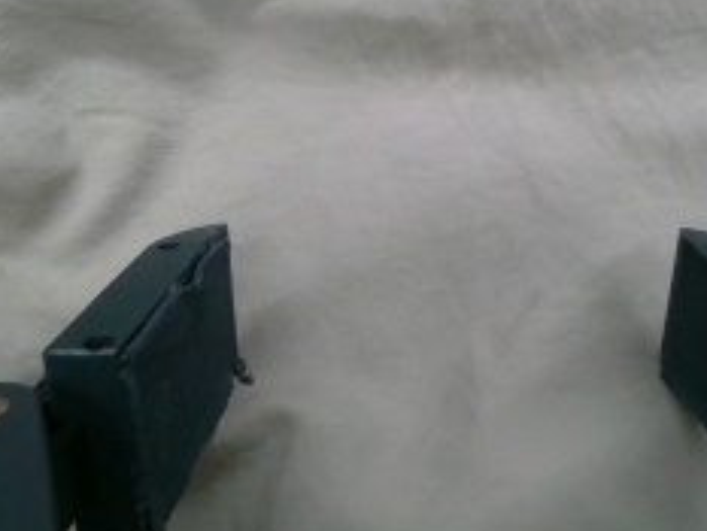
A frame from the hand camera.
- From the camera, how far is the spot at column 53, row 198? Tell me briefly.
- From the viewpoint of this photo, the spot at column 53, row 198 is 0.109m away.
- Estimate the real-world distance between the spot at column 453, row 92 and the spot at column 699, row 95. Tell me briefly.
- From the spot at column 453, row 92 to the spot at column 699, row 95 it is 0.049m.
- I want to know how far the spot at column 168, row 399 is from the camera. Tell me briefly.
- From the viewpoint of this photo, the spot at column 168, row 399 is 0.074m away.
- How far is the spot at column 453, row 92 from me, looking through this camera? Tell me briefly.
- Relative to the camera, the spot at column 453, row 92 sits at a depth of 0.133m.
- Guess how far the spot at column 699, row 95 is from the lens. Tell me briefly.
- From where the picture was taken, the spot at column 699, row 95 is about 0.127m away.
- What depth would a depth sensor at the camera report for the spot at column 262, row 483? Tell me briefly.
- The camera is separated from the spot at column 262, row 483 by 0.091m.
- Compared with the spot at column 377, row 16, is the spot at column 283, row 505 farther from the camera? Yes or no?
- No.
